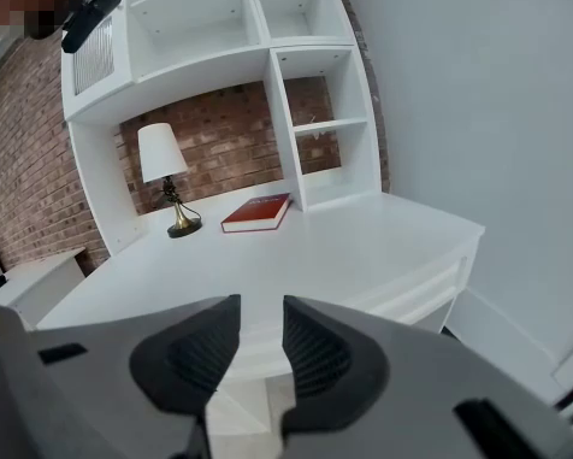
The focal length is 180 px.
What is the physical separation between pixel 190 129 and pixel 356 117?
0.678 metres

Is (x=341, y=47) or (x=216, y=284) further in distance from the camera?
(x=341, y=47)

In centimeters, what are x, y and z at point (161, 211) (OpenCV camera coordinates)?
(-54.5, -6.9, 67.9)

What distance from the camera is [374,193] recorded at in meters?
0.604

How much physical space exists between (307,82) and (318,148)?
31.9 cm

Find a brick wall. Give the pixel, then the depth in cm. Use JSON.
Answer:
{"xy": [224, 147], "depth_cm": 70.9}

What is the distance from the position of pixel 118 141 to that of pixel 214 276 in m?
0.841

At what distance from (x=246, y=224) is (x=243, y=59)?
0.507 m

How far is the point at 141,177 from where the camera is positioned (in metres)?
0.665

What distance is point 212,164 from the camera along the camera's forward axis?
725mm

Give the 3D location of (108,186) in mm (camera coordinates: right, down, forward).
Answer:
(-678, -149, 485)

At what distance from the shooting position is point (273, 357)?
0.221 metres

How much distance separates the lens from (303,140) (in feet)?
2.568

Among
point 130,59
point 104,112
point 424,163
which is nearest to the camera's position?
point 130,59

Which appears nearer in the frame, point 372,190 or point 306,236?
point 306,236

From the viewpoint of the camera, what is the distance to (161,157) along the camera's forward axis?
0.440 meters

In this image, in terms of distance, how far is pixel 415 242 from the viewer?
32.7cm

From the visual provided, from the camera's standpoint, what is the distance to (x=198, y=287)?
316 mm
